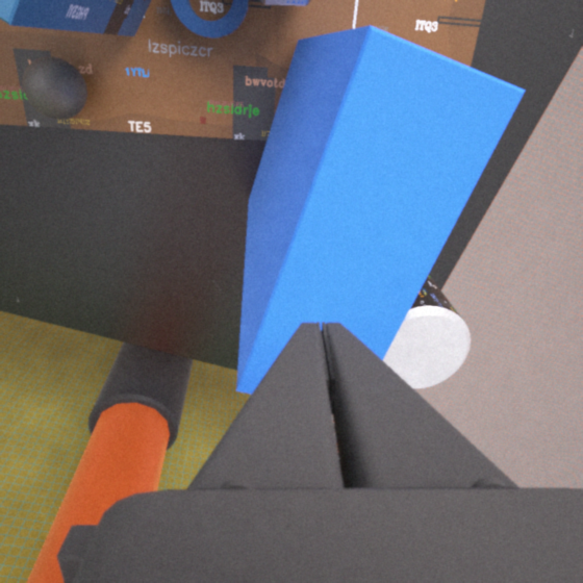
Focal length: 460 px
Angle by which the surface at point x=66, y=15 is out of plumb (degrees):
0 degrees
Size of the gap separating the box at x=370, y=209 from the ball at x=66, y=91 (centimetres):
13 cm
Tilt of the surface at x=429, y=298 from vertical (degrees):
0 degrees
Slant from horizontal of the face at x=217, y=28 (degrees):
0 degrees
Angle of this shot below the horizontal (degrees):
62 degrees
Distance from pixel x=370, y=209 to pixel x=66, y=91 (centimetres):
26 cm
